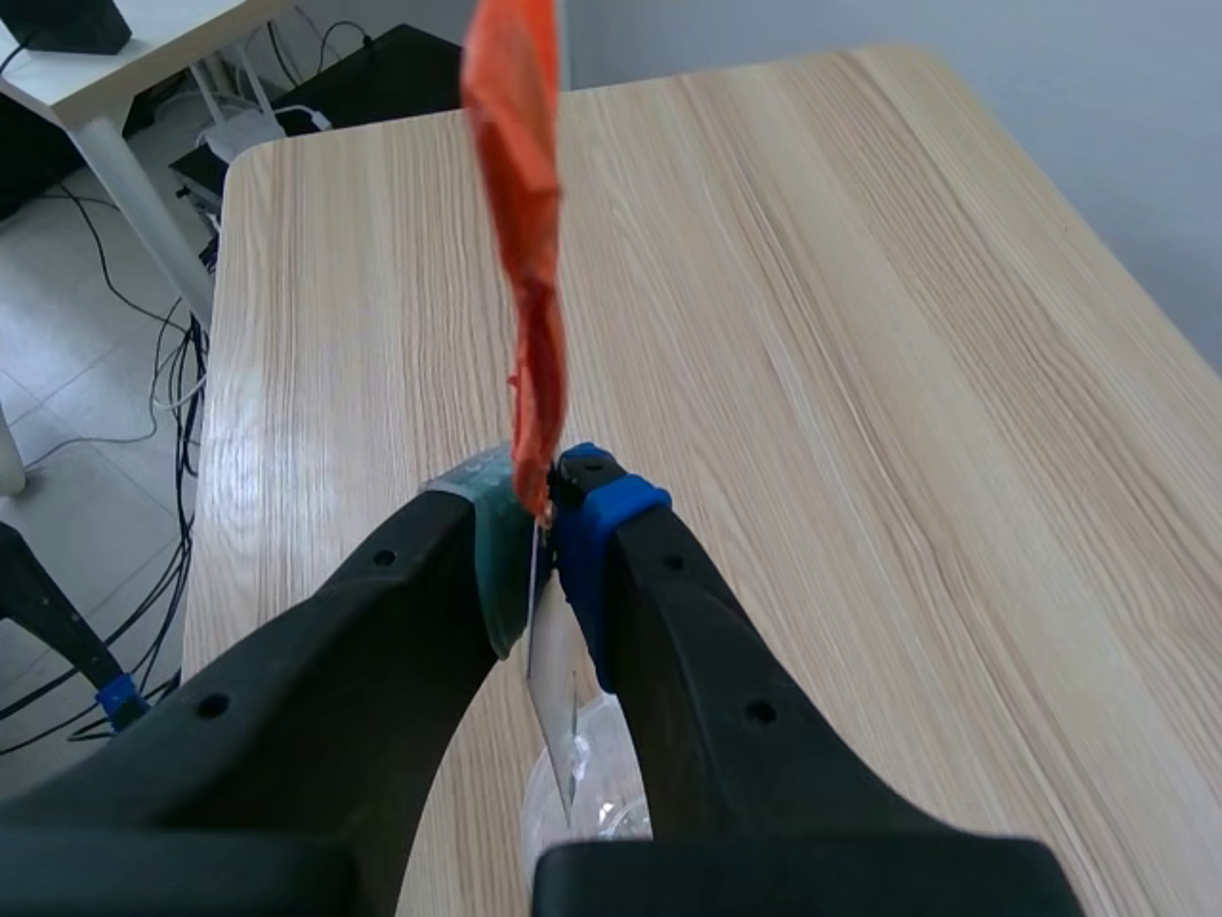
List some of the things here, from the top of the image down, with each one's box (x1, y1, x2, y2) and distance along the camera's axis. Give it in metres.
1. white table: [0, 0, 292, 493], 0.817 m
2. white power adapter: [204, 111, 286, 164], 1.207 m
3. clear plastic cup: [519, 693, 651, 886], 0.316 m

